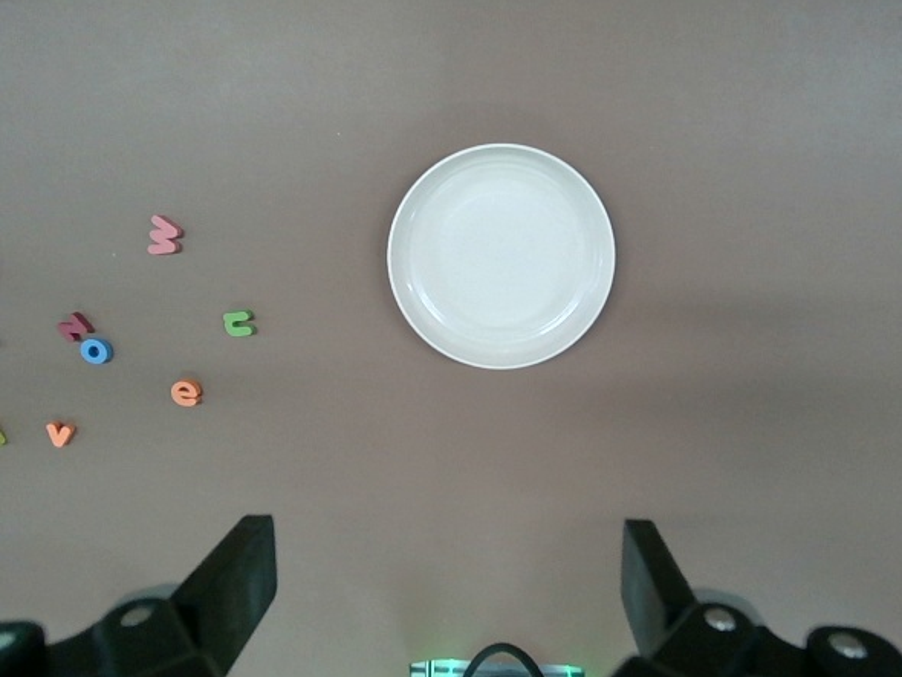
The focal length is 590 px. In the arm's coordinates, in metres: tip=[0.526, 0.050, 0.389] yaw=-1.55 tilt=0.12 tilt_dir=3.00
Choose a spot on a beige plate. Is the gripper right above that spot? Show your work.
Beige plate: at (502, 255)
Going straight down, the gripper lands at: (484, 282)
Offset right in the image ≈ 0.017 m
Offset up in the image ≈ 0.025 m
Image right, in the arm's axes = (cos(yaw), sin(yaw)) = (cos(-1.55), sin(-1.55)) = (0.021, -1.000)
Image up, in the arm's axes = (-sin(yaw), cos(yaw)) = (1.000, 0.021)
Move = offset right × image right + offset up × image up = 0.017 × (0.021, -1.000) + 0.025 × (1.000, 0.021) = (0.025, -0.016) m
Goal = tip + move = (0.526, 0.050) + (0.025, -0.016) = (0.551, 0.034) m
Length of the move = √(0.025² + (-0.016)²) = 0.030 m
Lined up (within 0.02 m)? 0.030 ≥ 0.02, so no
